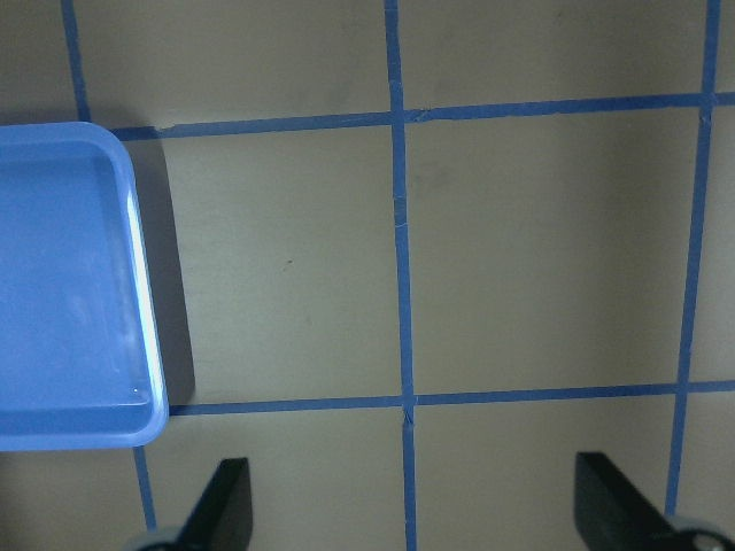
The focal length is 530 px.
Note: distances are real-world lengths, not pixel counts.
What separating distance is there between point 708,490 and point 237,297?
1.509ft

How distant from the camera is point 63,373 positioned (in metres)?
0.47

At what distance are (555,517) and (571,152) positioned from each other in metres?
0.33

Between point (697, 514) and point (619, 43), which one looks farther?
point (697, 514)

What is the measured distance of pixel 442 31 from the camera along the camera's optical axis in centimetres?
40.1

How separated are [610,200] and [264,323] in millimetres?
301

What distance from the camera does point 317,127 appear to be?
0.42m

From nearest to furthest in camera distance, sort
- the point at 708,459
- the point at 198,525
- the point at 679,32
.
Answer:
1. the point at 198,525
2. the point at 679,32
3. the point at 708,459

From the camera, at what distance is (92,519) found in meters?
0.50

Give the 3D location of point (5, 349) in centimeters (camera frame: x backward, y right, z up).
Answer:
(-46.3, -31.8, -6.5)

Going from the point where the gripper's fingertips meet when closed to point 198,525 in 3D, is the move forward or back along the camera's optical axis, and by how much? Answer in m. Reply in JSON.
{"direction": "back", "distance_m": 0.047}

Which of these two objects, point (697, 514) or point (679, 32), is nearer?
point (679, 32)

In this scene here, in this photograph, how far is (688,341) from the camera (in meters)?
0.45

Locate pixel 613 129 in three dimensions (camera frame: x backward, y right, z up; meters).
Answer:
(-0.415, 0.190, 0.114)

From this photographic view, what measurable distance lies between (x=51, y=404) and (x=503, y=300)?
40.8cm

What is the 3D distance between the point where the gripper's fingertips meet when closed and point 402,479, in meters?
0.35

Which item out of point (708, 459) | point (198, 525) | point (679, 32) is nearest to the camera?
point (198, 525)

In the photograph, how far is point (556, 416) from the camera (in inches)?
18.58

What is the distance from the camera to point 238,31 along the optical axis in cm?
40.3

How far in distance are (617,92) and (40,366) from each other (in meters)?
0.53

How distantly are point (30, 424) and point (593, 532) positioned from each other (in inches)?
19.26

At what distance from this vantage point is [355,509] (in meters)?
0.50

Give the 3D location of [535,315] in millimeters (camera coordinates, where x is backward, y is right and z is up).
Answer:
(-451, 140, -33)

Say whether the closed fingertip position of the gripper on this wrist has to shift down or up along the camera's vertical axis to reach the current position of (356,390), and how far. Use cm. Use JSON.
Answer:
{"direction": "down", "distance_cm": 4.4}

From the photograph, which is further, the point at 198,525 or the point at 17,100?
the point at 17,100

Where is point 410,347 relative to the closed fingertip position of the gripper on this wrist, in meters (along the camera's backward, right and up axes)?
(-0.299, 0.023, -0.004)

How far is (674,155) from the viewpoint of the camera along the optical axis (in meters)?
0.42
